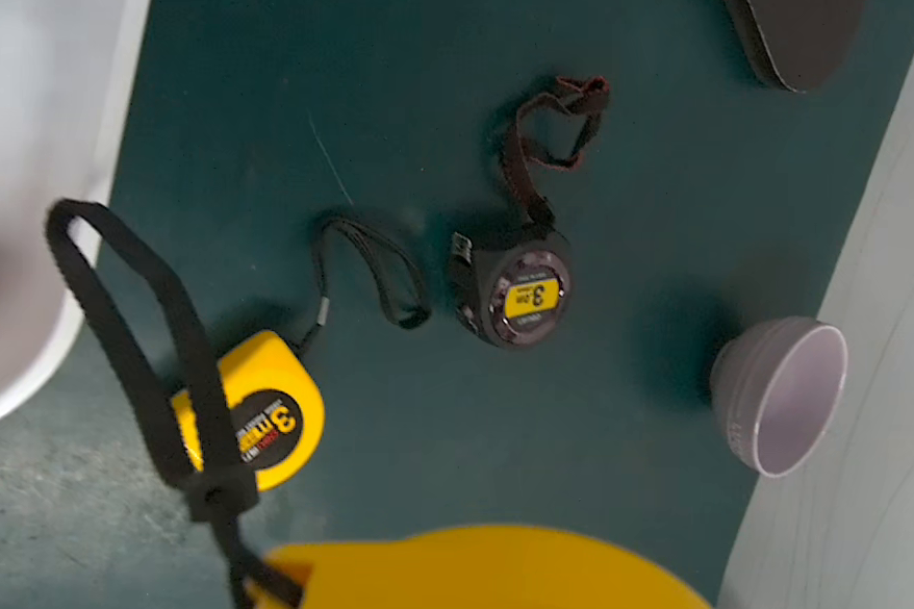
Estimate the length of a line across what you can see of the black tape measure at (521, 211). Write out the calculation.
Real span: about 12.5 cm
Opposite edges: (495, 343), (547, 87)
Span in pixels = sqrt((547 - 495)^2 + (343 - 87)^2) = 261 px
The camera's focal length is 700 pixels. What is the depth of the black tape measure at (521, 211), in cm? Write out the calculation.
Depth = focal length * real span / span in pixels = 700 * 12.5 / 261 = 33.5 cm
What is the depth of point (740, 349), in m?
0.512
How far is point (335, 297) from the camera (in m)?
0.326
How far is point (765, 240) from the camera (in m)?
0.528
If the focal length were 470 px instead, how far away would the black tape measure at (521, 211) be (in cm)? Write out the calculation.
Depth = focal length * real span / span in pixels = 470 * 12.5 / 261 = 22.5 cm
